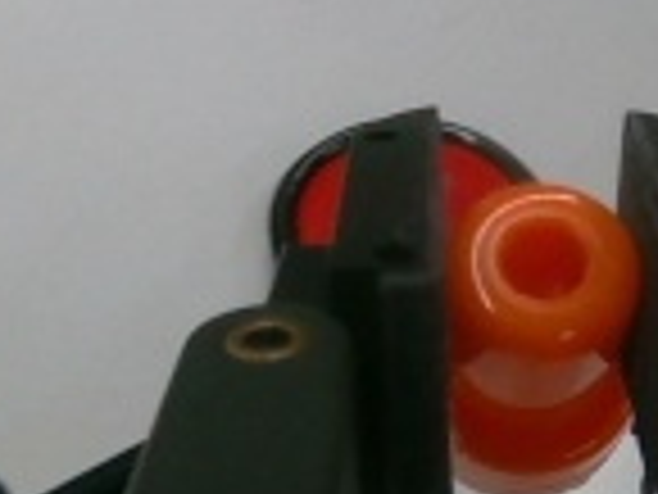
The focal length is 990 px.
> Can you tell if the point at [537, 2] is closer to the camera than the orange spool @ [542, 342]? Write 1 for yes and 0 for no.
0
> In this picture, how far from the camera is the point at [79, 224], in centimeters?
24.9cm from the camera.
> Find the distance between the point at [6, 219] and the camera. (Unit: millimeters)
250mm.
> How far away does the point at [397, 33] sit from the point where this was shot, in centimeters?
Close to 29.5cm.
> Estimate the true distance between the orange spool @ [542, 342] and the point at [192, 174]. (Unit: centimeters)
17.5cm or so.
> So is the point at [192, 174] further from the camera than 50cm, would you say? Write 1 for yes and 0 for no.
0
